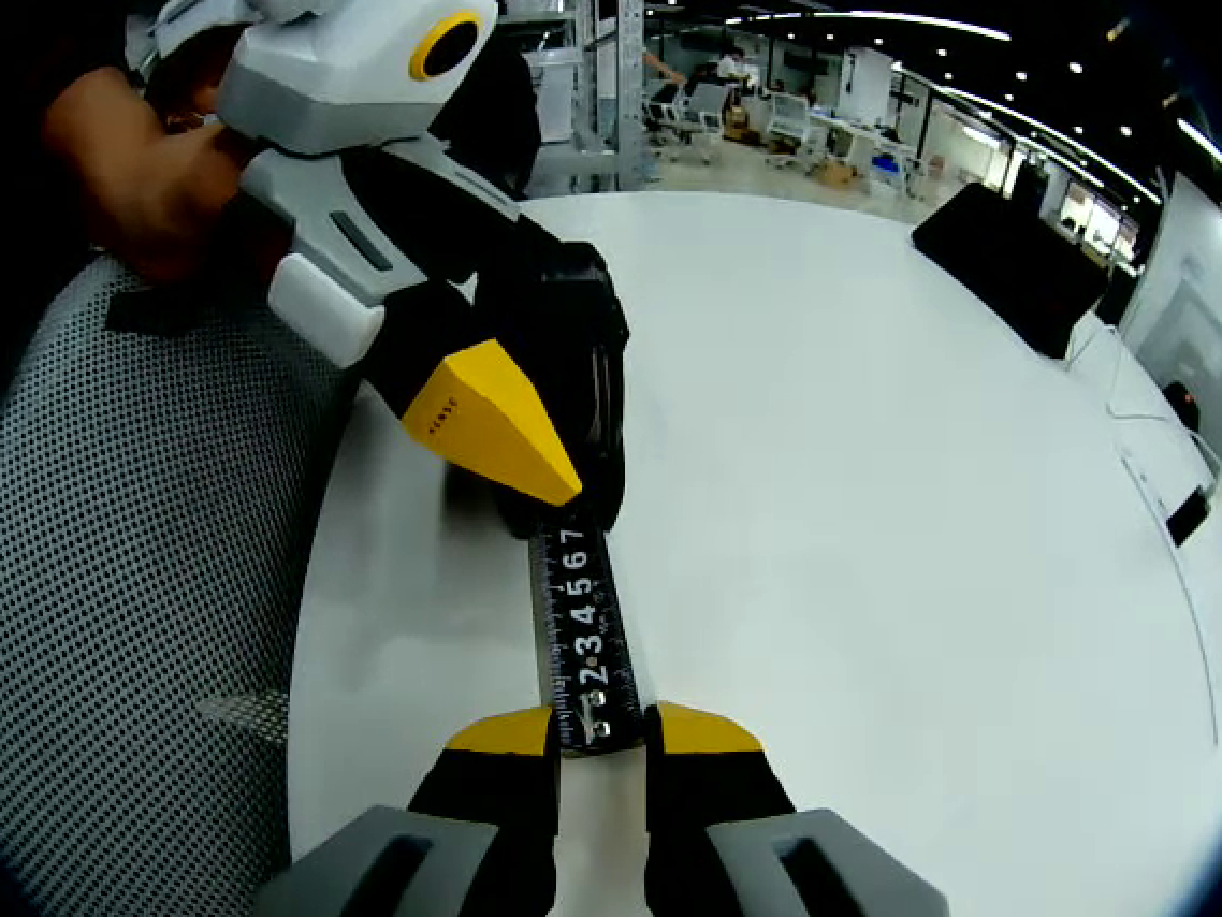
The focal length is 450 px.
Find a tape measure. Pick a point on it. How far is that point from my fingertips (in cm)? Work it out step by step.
Where the fingertips would meet: at (616, 686), depth ≈ 12.5 cm
Tape measure: at (587, 666), depth ≈ 11.6 cm
Forward = object depth - fingertip depth = 11.6 - 12.5 = -0.9 cm
Right of the fingertips ≈ -0.8 cm
Down from the fingertips ≈ -1.1 cm
Total distance = √(forward² + right² + down²) = √((-0.9)² + (-0.8)² + (-1.1)²) = 1.6 cm
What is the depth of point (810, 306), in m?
0.27
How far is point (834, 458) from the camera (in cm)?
18.8
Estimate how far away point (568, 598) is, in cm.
13.5
